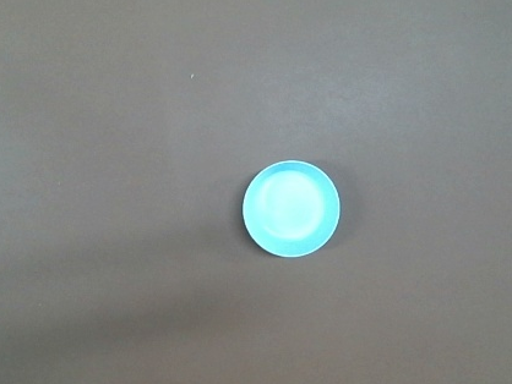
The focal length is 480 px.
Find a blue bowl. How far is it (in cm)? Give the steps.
Pixel: (290, 199)
Edge pixels: (256, 243), (325, 174)
Size in pixels = √((325 - 256)² + (243 - 174)²) = 98 px
Physical size ≈ 12.4 cm
Distance = focal length · physical size / size in pixels = 480 · 12.4 / 98 = 60.7 cm
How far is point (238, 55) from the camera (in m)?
0.61
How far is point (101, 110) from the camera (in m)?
0.61
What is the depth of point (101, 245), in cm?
64.0
